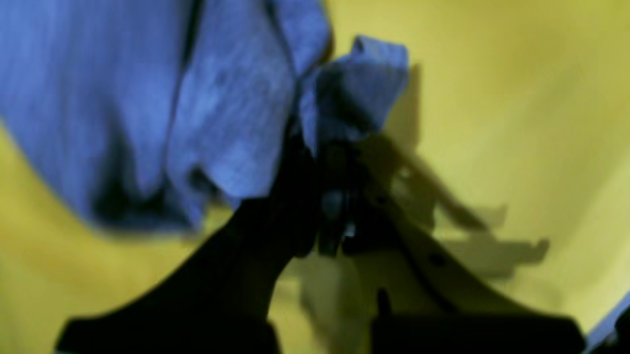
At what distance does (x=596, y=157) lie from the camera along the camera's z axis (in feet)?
0.352

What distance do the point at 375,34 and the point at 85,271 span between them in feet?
0.663

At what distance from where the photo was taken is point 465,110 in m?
0.107

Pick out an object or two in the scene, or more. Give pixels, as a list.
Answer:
- shirt [206, 98]

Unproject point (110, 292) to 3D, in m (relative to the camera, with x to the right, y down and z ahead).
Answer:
(-0.127, 0.069, 0.161)

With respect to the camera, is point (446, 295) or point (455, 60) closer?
point (446, 295)

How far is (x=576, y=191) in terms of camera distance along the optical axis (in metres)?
0.114

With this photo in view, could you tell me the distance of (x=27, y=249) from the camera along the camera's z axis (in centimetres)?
15.2

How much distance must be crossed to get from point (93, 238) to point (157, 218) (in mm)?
58

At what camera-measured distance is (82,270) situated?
157 millimetres

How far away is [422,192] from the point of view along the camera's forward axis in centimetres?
12.4

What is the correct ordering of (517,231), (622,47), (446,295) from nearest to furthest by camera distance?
(446,295), (622,47), (517,231)

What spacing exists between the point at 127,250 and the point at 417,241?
0.506 feet

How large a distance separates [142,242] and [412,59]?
0.520ft

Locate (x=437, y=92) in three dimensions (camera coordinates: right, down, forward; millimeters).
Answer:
(47, -35, 106)

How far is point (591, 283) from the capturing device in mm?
132

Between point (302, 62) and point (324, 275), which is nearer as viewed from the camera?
point (302, 62)

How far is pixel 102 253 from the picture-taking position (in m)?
0.150
